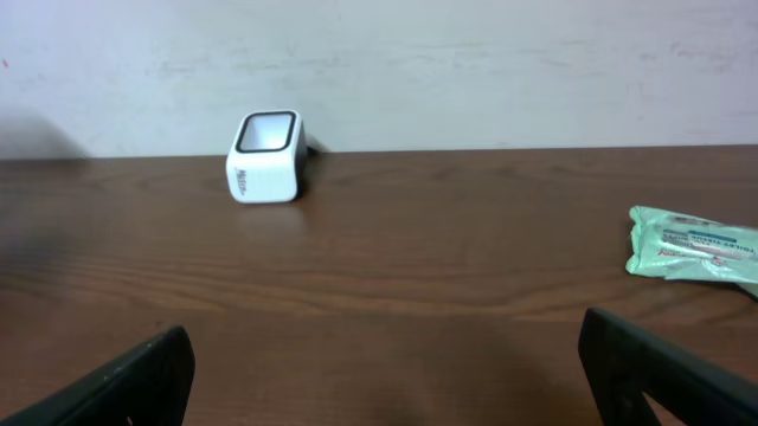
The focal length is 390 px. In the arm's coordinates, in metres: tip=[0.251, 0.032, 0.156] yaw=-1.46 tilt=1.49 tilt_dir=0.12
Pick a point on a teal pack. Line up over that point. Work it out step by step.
Teal pack: pixel (694, 246)
Spot straight below the gripper: below the picture
Error right in the picture ≈ 0.260 m
Error up in the picture ≈ 0.202 m
Picture right, in the arm's axes = (cos(yaw), sin(yaw)) = (cos(-1.46), sin(-1.46)) = (0.111, -0.994)
Picture up, in the arm's axes = (-sin(yaw), cos(yaw)) = (0.994, 0.111)
Move = error right × picture right + error up × picture up = 0.260 × (0.111, -0.994) + 0.202 × (0.994, 0.111) = (0.230, -0.236) m
Target = tip + move = (0.251, 0.032) + (0.230, -0.236) = (0.481, -0.204) m
Length of the move = √(0.230² + (-0.236)²) = 0.330 m
Lined up already (within 0.02 m)? 0.330 ≥ 0.02, so no
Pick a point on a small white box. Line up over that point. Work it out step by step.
Small white box: pixel (267, 156)
Spot straight below the gripper: below the picture
Error right in the picture ≈ -0.140 m
Error up in the picture ≈ 0.368 m
Picture right, in the arm's axes = (cos(yaw), sin(yaw)) = (cos(-1.46), sin(-1.46)) = (0.111, -0.994)
Picture up, in the arm's axes = (-sin(yaw), cos(yaw)) = (0.994, 0.111)
Move = error right × picture right + error up × picture up = -0.140 × (0.111, -0.994) + 0.368 × (0.994, 0.111) = (0.350, 0.180) m
Target = tip + move = (0.251, 0.032) + (0.350, 0.180) = (0.601, 0.212) m
Length of the move = √(0.350² + 0.180²) = 0.394 m
Lined up already (within 0.02 m)? 0.394 ≥ 0.02, so no
